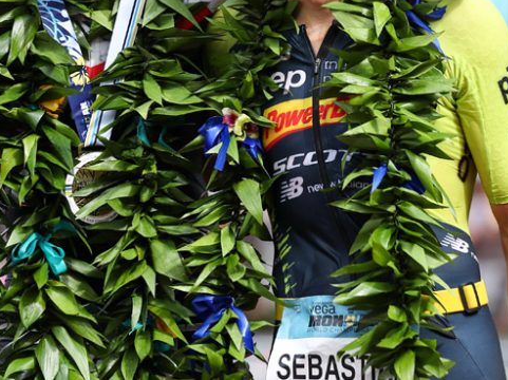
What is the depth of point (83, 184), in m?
7.562
